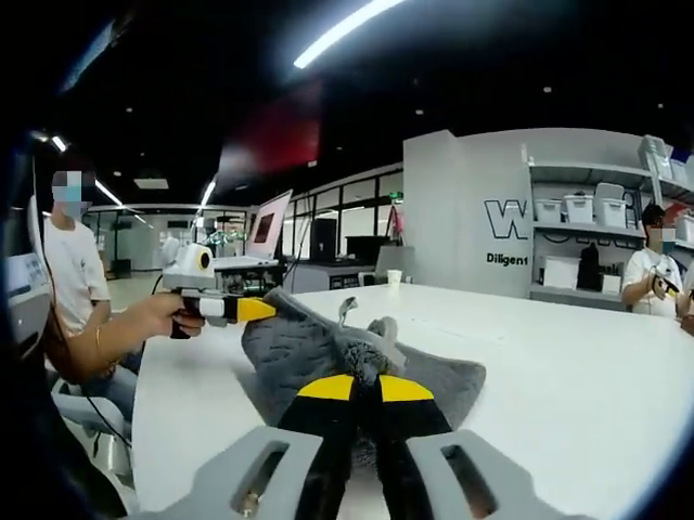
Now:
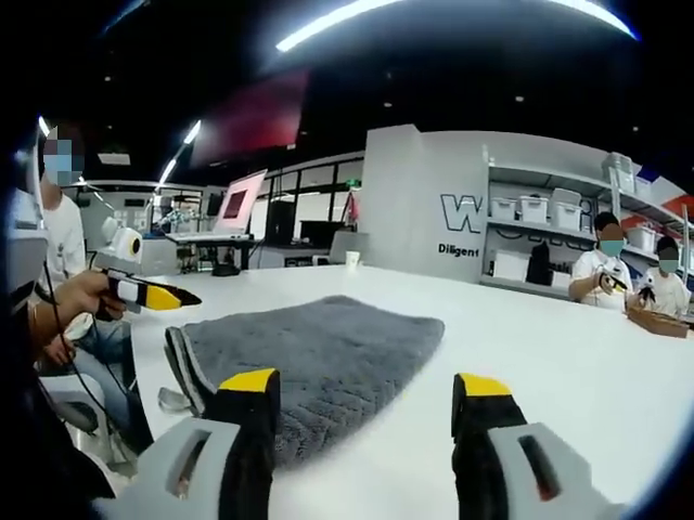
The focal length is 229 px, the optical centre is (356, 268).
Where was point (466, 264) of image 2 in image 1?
[516, 274]
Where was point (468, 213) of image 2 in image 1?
[514, 219]
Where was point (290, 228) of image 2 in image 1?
[333, 245]
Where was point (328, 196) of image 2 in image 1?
[371, 210]
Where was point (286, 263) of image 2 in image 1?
[331, 281]
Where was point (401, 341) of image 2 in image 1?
hidden
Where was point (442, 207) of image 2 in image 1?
[487, 214]
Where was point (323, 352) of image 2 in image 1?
hidden
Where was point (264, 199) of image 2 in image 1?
[307, 217]
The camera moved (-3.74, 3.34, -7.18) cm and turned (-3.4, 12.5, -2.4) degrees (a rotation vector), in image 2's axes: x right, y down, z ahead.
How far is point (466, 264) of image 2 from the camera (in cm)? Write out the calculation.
In image 1: (516, 274)
Lens distortion: too large to triangulate
Estimated depth ≈ 292.4 cm
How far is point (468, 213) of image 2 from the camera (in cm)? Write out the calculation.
In image 1: (514, 219)
Lens distortion: too large to triangulate
Estimated depth ≈ 289.3 cm
